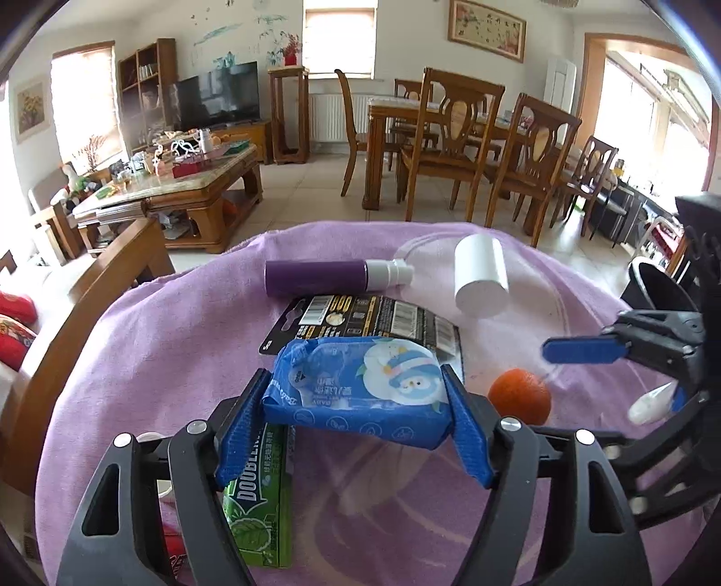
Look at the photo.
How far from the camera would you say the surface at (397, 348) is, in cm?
11.5

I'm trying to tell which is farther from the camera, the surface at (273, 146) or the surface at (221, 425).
surface at (273, 146)

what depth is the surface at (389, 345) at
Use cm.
11.6

